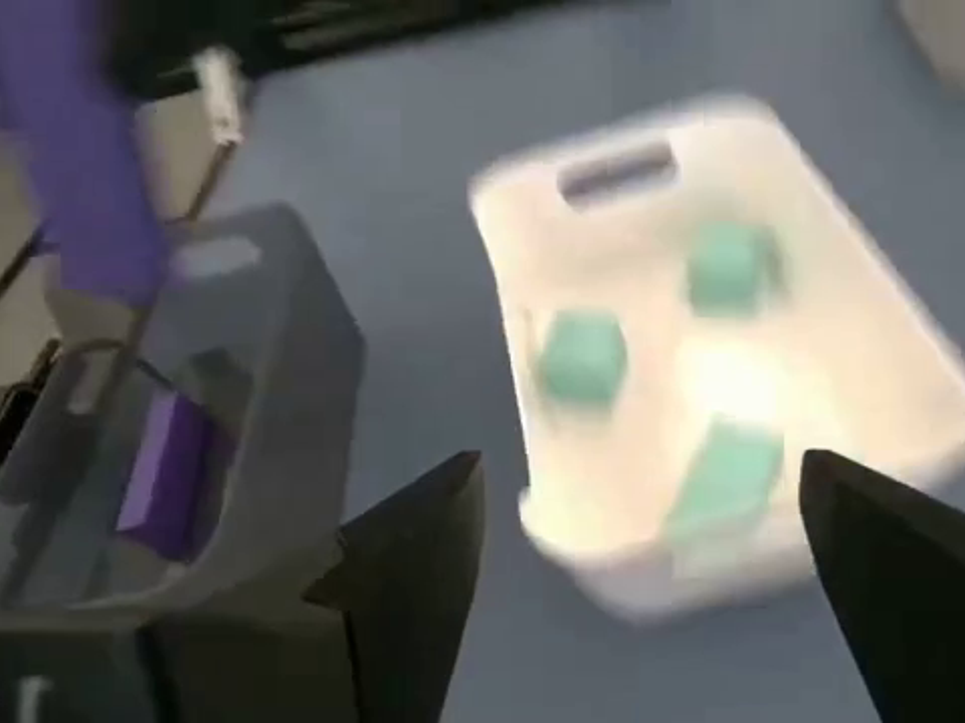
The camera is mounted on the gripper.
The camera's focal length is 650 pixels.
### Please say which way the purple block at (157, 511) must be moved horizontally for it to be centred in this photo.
right

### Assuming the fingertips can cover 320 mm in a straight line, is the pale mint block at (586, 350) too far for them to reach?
no

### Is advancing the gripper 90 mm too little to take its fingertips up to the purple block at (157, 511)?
yes

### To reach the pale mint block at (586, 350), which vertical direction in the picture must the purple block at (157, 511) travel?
up

